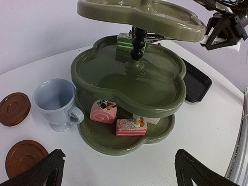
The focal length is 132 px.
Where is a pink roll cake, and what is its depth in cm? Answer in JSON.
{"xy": [103, 111], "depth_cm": 27.5}
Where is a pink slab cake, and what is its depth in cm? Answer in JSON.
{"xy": [131, 128], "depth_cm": 26.8}
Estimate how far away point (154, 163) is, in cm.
24.9
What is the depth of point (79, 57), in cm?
24.4
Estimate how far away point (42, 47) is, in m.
0.45
